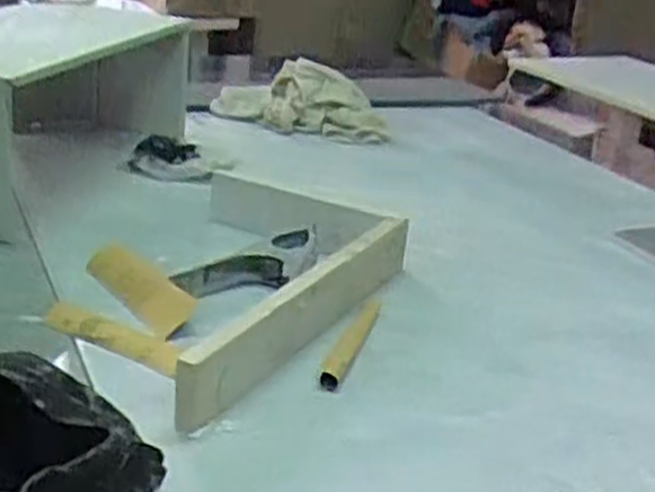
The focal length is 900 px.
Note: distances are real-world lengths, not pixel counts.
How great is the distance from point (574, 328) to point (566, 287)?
84 millimetres

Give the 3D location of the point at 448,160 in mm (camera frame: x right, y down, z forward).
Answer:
(151, -106, 1134)

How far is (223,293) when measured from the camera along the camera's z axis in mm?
722

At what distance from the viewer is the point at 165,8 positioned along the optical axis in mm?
2428

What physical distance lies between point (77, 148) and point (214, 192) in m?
0.188

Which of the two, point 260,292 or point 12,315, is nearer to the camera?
point 12,315

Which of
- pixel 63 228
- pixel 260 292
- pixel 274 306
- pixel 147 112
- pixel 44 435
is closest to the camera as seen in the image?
pixel 44 435

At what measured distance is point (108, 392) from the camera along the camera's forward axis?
0.599 m

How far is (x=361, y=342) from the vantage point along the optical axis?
2.248ft

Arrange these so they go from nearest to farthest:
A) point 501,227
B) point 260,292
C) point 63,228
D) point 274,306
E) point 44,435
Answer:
point 44,435
point 274,306
point 260,292
point 63,228
point 501,227

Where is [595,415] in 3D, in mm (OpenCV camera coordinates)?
(187, 119, 637)

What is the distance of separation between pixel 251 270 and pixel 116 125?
38.8 centimetres

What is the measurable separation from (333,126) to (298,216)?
0.370m

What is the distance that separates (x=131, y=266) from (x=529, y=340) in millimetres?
319

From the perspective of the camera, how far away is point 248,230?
2.715ft

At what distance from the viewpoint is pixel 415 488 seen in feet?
1.776

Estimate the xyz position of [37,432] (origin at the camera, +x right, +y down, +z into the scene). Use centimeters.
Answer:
(-13.9, 9.0, 43.2)

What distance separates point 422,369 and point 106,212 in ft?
1.237

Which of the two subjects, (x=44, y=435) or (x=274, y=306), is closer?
(x=44, y=435)

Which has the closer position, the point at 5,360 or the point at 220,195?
the point at 5,360

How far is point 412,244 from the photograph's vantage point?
872 mm

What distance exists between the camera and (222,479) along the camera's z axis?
1.687ft

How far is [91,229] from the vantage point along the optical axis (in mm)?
849
